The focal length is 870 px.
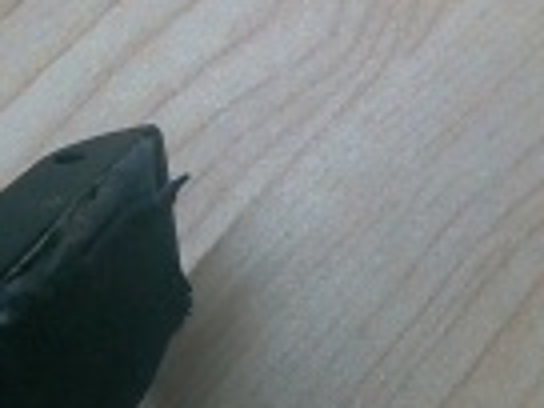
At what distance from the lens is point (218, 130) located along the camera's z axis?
0.112m

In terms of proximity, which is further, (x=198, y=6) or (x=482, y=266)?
(x=198, y=6)

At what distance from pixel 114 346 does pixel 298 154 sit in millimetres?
37

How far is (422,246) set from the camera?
101 millimetres

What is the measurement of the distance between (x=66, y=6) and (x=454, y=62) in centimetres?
5.3

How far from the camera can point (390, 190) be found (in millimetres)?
105

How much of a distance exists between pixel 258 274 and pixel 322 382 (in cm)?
1.5

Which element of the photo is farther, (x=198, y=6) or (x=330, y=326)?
(x=198, y=6)

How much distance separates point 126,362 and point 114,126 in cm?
4.0

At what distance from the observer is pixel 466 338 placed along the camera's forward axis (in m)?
0.096

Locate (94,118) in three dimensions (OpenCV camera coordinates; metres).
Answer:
(-0.022, -0.011, 0.116)

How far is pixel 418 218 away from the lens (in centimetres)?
10.2

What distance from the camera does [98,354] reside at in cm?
7.9

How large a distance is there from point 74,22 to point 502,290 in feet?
0.219

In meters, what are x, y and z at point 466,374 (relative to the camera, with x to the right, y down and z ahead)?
(0.022, 0.019, 0.094)

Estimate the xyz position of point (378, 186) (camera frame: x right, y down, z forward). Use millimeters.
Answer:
(13, -2, 105)

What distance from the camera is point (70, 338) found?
0.075 meters

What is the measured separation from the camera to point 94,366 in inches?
3.07

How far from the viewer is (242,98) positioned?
11.3 cm
